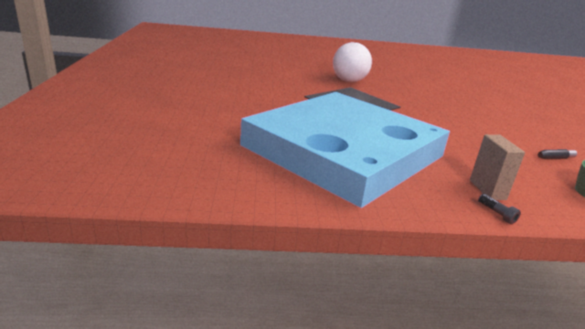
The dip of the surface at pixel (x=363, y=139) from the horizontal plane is 0°.
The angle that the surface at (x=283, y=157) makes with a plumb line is 0°.
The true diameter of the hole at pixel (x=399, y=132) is 4 cm.
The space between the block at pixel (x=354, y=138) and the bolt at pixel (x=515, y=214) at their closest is 7 cm.
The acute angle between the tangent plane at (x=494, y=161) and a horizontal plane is 90°.
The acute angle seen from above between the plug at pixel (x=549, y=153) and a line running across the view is 12°.
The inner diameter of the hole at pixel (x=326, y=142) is 4 cm.
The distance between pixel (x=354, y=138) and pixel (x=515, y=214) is 17 cm.
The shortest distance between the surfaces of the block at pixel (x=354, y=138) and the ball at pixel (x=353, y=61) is 15 cm.
